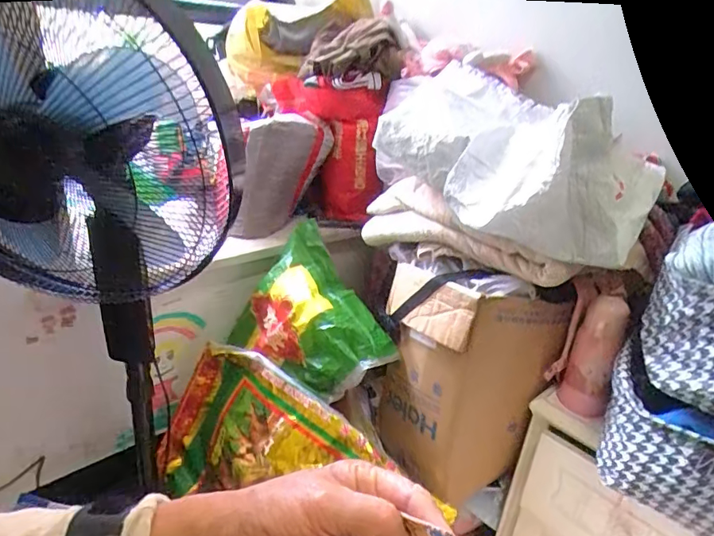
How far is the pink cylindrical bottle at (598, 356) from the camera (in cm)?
91.9
